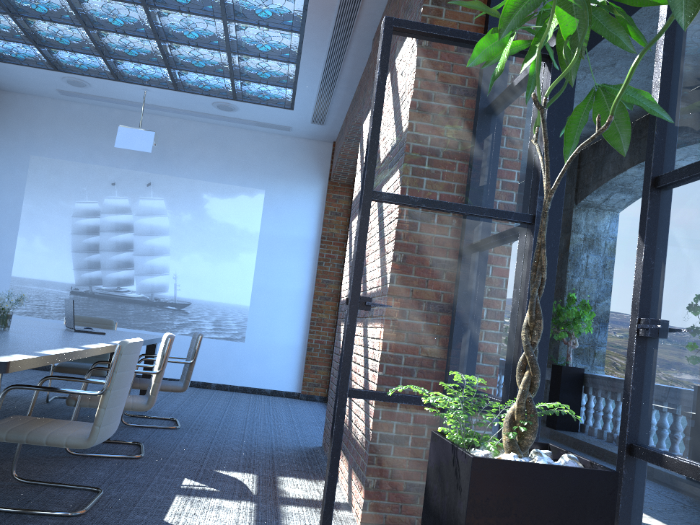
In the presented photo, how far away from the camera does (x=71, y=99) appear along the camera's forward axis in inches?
375

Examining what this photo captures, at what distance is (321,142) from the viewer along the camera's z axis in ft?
33.0

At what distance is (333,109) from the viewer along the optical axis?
8574mm

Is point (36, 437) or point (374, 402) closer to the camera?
point (374, 402)

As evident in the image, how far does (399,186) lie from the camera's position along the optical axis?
108 inches

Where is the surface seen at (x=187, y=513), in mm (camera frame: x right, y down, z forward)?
(-897, 1391, 3476)

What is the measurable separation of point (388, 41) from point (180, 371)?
7.66 meters

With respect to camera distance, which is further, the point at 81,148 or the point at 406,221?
the point at 81,148

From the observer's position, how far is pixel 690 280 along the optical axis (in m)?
1.82

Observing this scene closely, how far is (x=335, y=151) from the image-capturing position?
977 cm

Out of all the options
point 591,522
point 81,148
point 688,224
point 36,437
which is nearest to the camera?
point 591,522

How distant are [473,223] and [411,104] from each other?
0.58 metres

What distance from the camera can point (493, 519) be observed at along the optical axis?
51.1 inches

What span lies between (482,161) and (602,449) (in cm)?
578

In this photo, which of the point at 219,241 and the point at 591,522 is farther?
the point at 219,241

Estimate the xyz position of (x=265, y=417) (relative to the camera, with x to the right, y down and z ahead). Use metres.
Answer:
(-0.98, 1.81, 7.40)

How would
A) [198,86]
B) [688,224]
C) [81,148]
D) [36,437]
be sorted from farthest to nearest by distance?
[81,148]
[198,86]
[36,437]
[688,224]

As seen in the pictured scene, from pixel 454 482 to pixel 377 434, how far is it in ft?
4.17

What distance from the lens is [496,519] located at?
130 cm

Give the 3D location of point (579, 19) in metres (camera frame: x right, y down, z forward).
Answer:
(0.64, -0.68, 1.81)

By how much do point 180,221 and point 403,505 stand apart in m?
7.74

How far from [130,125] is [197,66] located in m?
2.49

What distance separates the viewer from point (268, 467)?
4.84 m
